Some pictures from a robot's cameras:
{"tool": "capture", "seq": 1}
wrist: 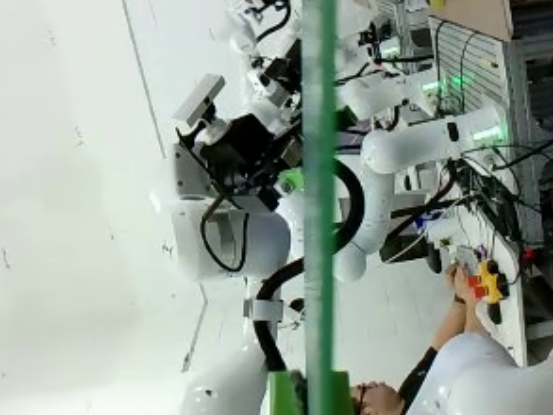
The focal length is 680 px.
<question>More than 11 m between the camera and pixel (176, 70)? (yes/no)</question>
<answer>No.</answer>
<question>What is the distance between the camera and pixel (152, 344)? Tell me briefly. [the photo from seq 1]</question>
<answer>4.65 m.</answer>
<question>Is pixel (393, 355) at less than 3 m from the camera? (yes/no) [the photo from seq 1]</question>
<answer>No.</answer>
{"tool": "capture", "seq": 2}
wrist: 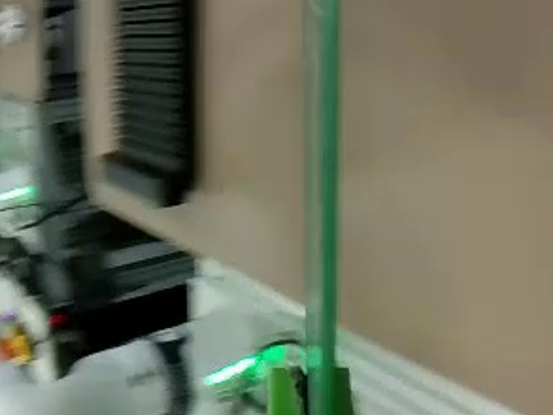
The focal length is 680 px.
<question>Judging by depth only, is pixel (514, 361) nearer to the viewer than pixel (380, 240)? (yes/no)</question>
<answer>Yes.</answer>
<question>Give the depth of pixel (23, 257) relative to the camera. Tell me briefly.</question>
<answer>Its depth is about 1.93 m.</answer>
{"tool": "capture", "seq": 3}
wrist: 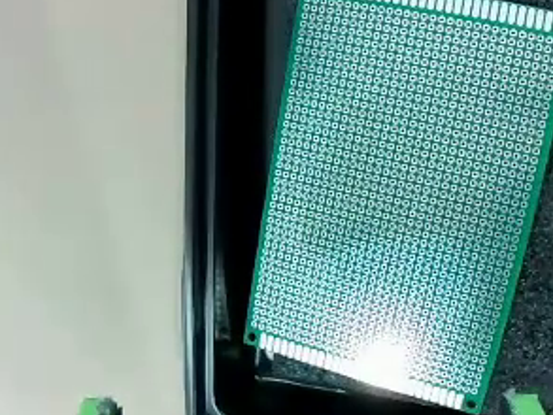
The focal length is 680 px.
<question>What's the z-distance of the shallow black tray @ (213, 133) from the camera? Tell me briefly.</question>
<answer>0.20 m or so.</answer>
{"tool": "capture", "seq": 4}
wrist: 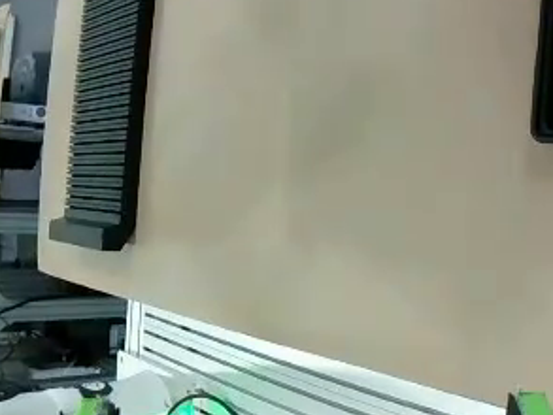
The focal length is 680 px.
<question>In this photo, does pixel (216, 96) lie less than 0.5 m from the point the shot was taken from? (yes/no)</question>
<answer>No.</answer>
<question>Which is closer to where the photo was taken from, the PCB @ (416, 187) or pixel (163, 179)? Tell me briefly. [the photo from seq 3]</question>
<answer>Closer: the PCB @ (416, 187)</answer>
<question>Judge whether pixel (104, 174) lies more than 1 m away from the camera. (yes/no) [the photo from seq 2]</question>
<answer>No.</answer>
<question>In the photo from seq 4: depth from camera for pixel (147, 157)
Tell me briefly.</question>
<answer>0.87 m.</answer>
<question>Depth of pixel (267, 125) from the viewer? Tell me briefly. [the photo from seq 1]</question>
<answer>0.75 m or so.</answer>
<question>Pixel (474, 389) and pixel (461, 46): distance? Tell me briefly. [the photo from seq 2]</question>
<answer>0.24 m</answer>
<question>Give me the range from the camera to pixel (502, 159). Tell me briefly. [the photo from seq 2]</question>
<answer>That's 0.41 m.</answer>
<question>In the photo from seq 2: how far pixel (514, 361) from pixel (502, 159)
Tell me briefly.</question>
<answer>Estimated: 0.14 m.</answer>
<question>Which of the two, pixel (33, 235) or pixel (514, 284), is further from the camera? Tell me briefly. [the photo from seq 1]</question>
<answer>It's pixel (33, 235).</answer>
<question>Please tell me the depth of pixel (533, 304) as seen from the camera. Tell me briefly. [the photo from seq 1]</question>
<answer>About 2.15 m from the camera.</answer>
